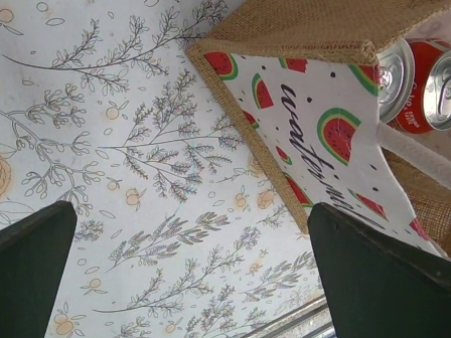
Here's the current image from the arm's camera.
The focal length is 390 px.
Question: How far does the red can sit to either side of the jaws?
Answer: 16.0 centimetres right

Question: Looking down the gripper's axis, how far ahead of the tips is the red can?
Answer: 10.9 centimetres

